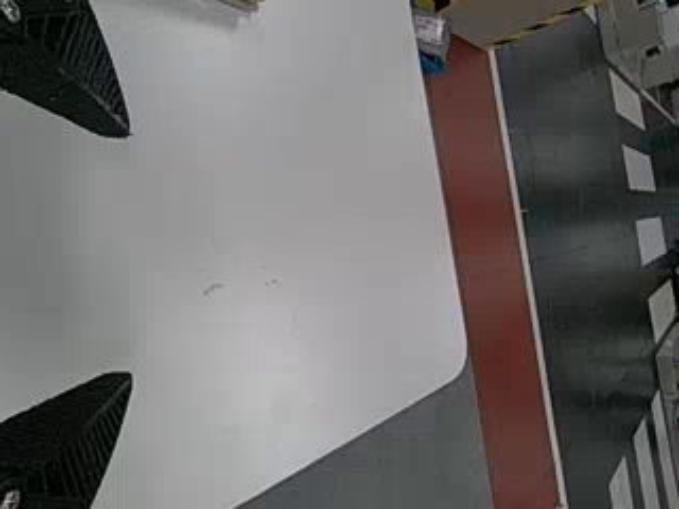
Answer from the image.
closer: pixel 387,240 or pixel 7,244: pixel 7,244
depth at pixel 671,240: 761 cm
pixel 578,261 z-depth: 374 cm
